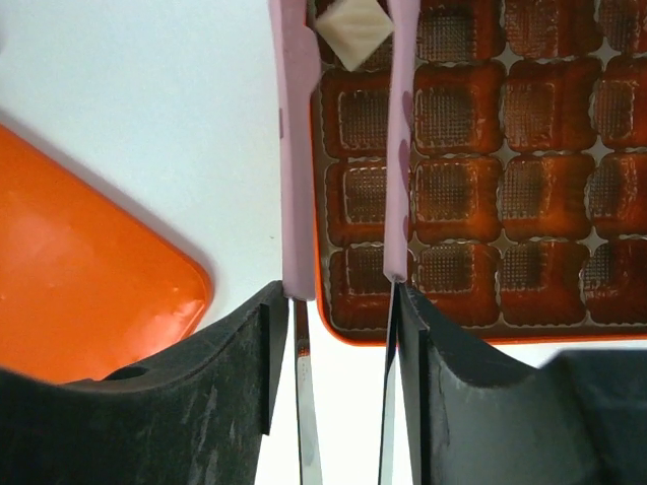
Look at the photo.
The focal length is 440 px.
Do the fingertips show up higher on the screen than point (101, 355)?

yes

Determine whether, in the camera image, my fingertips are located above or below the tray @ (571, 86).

below

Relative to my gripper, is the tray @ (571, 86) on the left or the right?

right

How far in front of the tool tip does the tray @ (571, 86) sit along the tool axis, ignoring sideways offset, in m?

0.105

